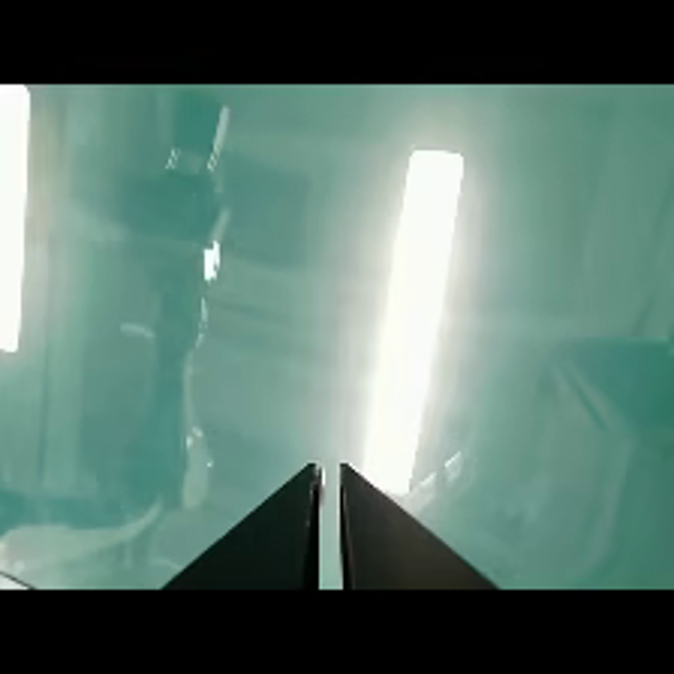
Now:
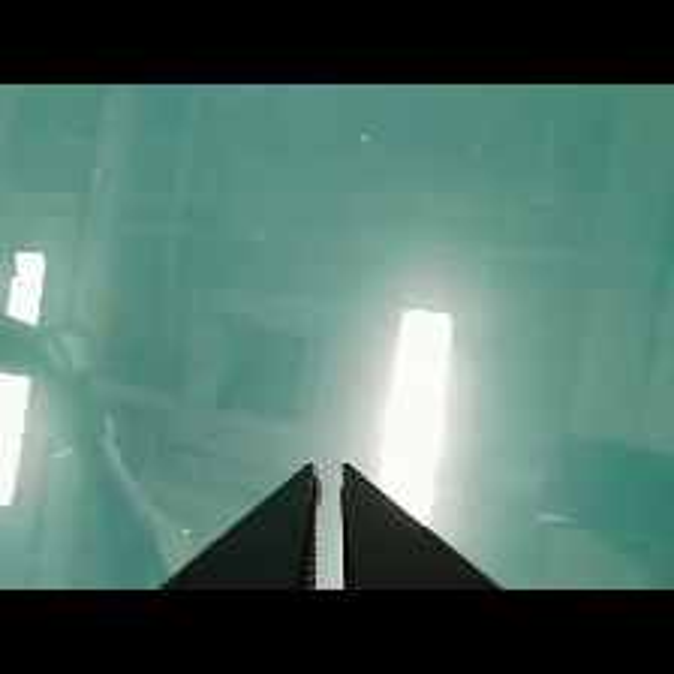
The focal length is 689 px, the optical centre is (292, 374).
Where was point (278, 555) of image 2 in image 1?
on the gripper
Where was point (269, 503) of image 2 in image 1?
on the gripper
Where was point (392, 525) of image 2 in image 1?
on the gripper
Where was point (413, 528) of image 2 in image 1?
on the gripper
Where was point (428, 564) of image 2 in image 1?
on the gripper
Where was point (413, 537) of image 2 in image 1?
on the gripper
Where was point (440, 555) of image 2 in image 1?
on the gripper
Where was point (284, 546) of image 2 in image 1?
on the gripper
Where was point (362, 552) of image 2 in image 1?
on the gripper
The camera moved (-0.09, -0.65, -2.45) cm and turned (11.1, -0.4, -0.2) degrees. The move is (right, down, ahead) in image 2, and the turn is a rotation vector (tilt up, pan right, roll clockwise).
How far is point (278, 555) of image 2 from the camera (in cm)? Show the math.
Same point in image 1: it moves with the camera, so can't triangulate
Depth ~ 11.6 cm
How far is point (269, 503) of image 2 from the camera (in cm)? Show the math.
Same point in image 1: it moves with the camera, so can't triangulate
Depth ~ 13.8 cm
